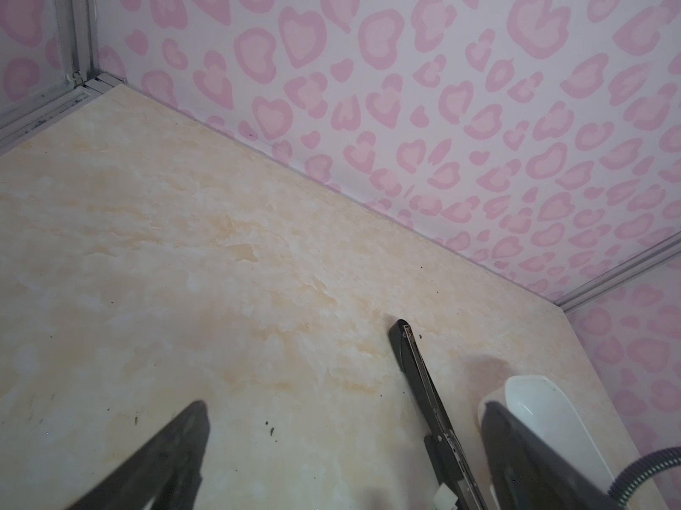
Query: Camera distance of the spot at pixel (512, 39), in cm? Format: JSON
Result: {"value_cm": 43.1}
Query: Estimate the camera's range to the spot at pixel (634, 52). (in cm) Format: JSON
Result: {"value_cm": 43.4}
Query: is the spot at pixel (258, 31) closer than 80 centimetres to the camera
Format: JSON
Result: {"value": true}
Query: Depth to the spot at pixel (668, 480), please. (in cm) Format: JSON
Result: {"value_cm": 56.6}
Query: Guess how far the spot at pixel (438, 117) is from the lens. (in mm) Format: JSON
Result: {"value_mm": 509}
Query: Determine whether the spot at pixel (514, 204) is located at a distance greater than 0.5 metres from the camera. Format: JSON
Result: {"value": true}
